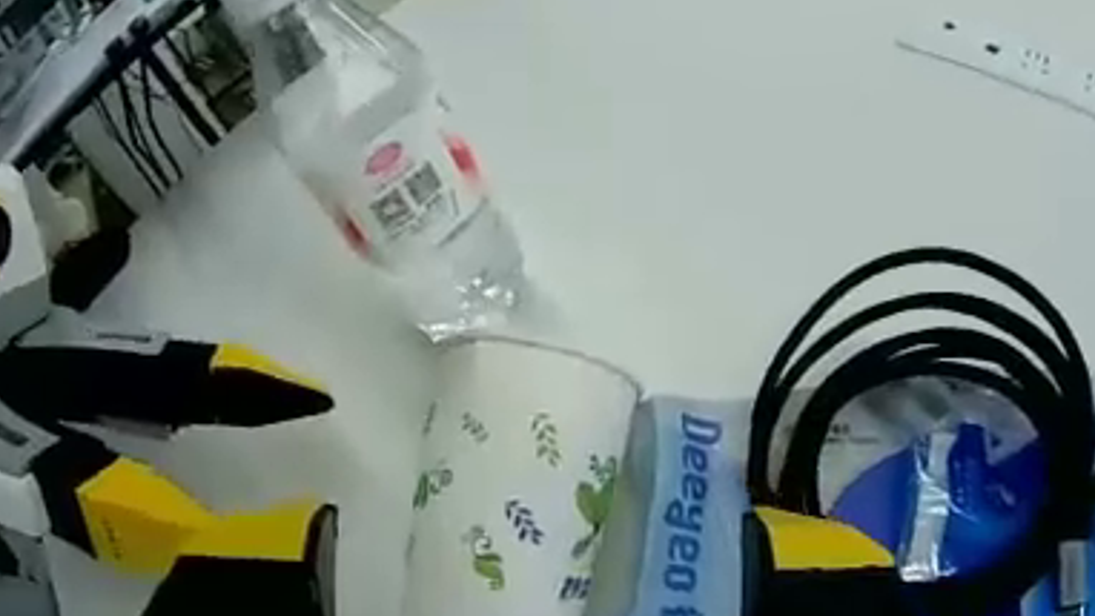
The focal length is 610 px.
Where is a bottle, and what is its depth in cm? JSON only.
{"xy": [348, 95], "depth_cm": 16.8}
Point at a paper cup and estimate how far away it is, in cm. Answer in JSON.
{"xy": [526, 428], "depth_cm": 15.3}
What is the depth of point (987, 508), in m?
0.126
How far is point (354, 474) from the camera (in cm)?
23.0
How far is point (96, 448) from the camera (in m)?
0.127
